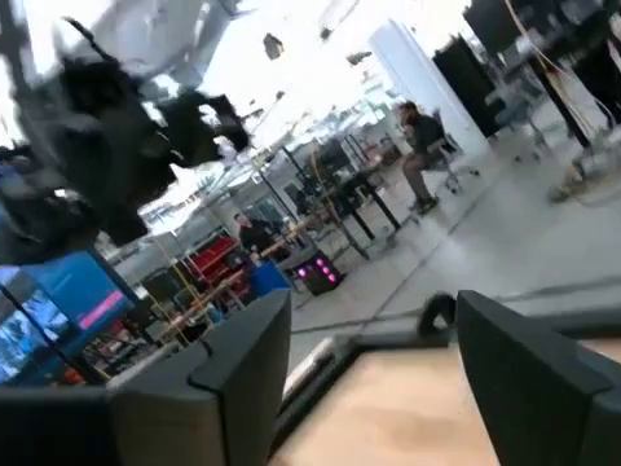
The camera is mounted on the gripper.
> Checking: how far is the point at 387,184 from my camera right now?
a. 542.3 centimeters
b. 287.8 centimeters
a
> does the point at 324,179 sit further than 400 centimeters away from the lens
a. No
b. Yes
b
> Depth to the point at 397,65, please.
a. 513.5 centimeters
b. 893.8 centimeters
a
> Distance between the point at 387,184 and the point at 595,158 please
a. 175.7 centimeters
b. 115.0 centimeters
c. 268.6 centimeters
c
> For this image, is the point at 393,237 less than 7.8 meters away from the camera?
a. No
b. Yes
b
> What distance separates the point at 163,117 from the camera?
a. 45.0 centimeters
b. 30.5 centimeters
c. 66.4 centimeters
b
